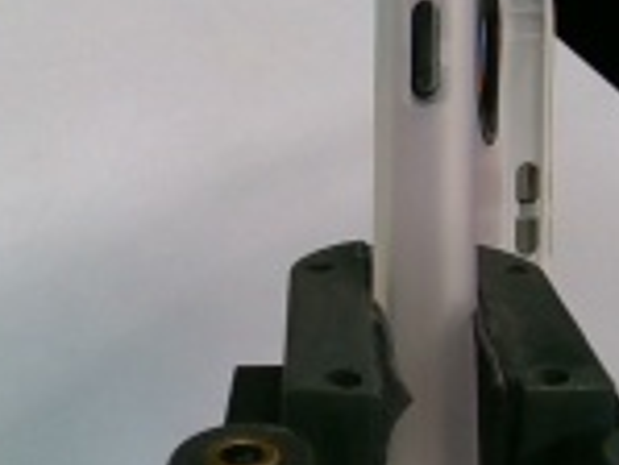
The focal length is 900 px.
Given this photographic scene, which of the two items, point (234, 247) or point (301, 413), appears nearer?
point (301, 413)

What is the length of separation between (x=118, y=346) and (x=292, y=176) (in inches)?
4.49

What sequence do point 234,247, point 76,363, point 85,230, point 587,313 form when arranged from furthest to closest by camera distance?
point 587,313, point 234,247, point 85,230, point 76,363

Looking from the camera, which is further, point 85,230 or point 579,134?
point 579,134

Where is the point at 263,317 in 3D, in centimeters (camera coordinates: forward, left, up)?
(29.3, 1.4, -2.8)

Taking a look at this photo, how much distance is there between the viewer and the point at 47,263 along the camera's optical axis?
0.270 metres

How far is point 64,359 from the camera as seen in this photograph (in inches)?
9.84

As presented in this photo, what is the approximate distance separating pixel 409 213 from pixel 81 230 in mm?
203

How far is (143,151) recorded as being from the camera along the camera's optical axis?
321mm

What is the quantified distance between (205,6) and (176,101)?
70 mm

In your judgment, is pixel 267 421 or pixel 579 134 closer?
pixel 267 421

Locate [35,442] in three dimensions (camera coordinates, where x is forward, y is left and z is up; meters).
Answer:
(0.229, 0.070, -0.054)

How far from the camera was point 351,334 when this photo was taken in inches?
3.60

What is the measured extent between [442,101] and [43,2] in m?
0.286

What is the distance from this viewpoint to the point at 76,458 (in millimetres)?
231

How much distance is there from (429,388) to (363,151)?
0.949ft

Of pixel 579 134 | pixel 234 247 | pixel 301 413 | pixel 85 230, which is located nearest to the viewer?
pixel 301 413

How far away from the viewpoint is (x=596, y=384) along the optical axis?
8.0 cm

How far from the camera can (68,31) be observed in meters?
0.349

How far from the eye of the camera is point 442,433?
93 millimetres

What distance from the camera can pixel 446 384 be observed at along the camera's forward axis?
0.095m

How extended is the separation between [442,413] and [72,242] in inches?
8.07

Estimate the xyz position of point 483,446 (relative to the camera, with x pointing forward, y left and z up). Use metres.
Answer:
(0.089, -0.018, -0.022)
